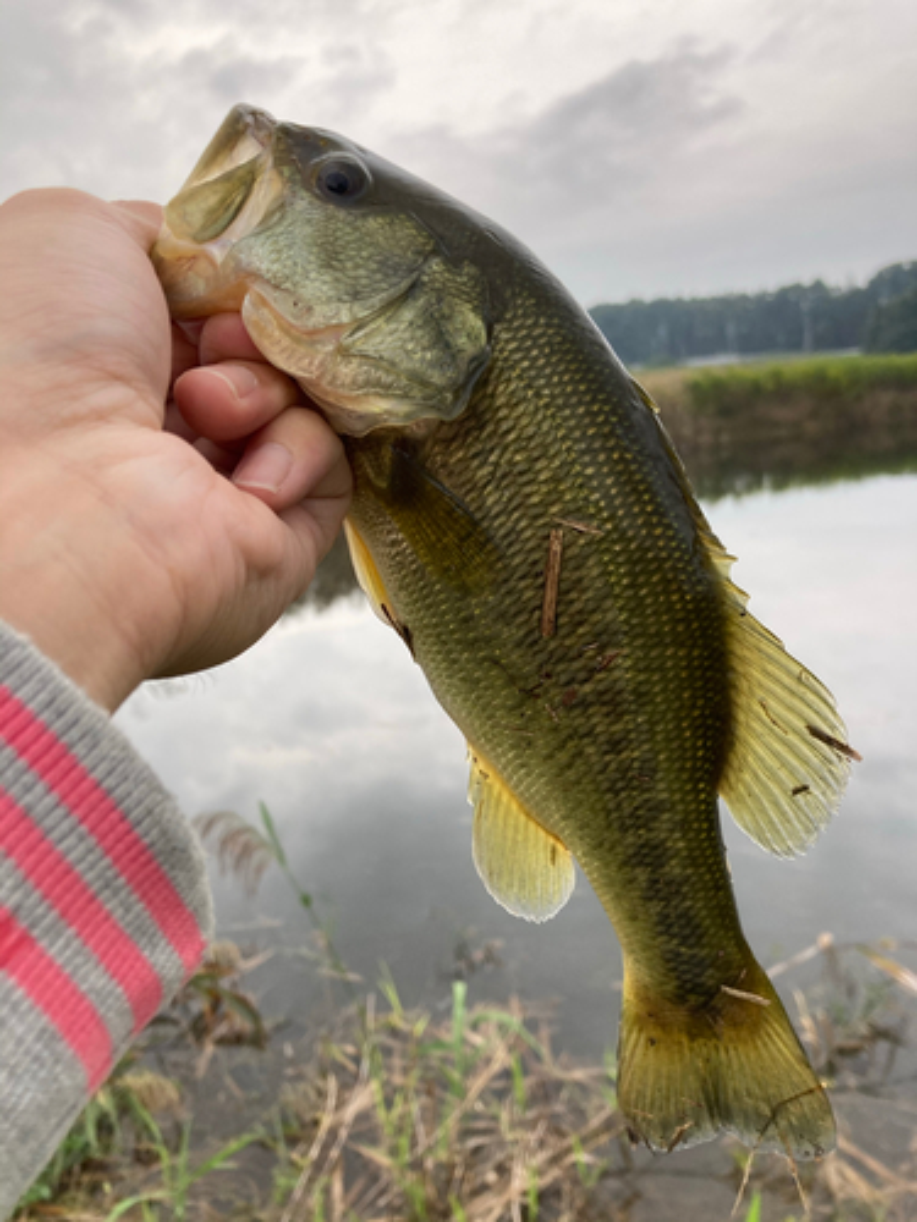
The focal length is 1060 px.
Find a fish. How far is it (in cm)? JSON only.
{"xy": [541, 597], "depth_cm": 22.6}
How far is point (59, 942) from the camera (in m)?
0.16
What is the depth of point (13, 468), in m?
0.20
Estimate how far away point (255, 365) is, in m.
0.23
